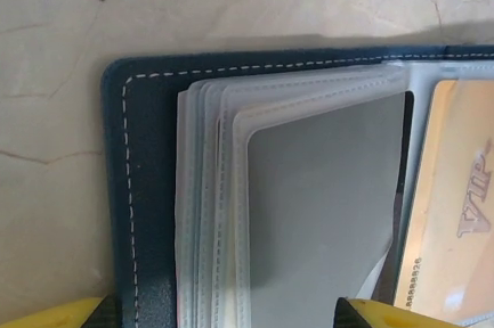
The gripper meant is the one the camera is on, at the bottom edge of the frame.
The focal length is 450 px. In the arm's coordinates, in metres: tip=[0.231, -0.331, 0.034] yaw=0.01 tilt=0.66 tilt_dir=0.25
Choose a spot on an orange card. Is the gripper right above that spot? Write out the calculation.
Orange card: at (486, 125)
Spot straight below the gripper: (207, 305)
Error right in the picture ≈ 0.093 m
Error up in the picture ≈ 0.029 m
Picture right, in the arm's axes = (cos(yaw), sin(yaw)) = (cos(0.01), sin(0.01)) = (1.000, 0.010)
Picture up, in the arm's axes = (-sin(yaw), cos(yaw)) = (-0.010, 1.000)
Move = error right · picture right + error up · picture up = 0.093 · (1.000, 0.010) + 0.029 · (-0.010, 1.000) = (0.093, 0.030) m
New position = tip + move = (0.231, -0.331) + (0.093, 0.030) = (0.324, -0.301) m
Length of the move = √(0.093² + 0.030²) = 0.098 m
Lined up (within 0.02 m)? 0.098 ≥ 0.02, so no
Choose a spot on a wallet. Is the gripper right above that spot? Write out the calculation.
Wallet: at (264, 169)
Spot straight below the gripper: (207, 305)
Error right in the picture ≈ 0.013 m
Error up in the picture ≈ 0.030 m
Picture right, in the arm's axes = (cos(yaw), sin(yaw)) = (cos(0.01), sin(0.01)) = (1.000, 0.010)
Picture up, in the arm's axes = (-sin(yaw), cos(yaw)) = (-0.010, 1.000)
Move = error right · picture right + error up · picture up = 0.013 · (1.000, 0.010) + 0.030 · (-0.010, 1.000) = (0.013, 0.030) m
New position = tip + move = (0.231, -0.331) + (0.013, 0.030) = (0.244, -0.301) m
Length of the move = √(0.013² + 0.030²) = 0.033 m
Lined up (within 0.02 m)? 0.033 ≥ 0.02, so no
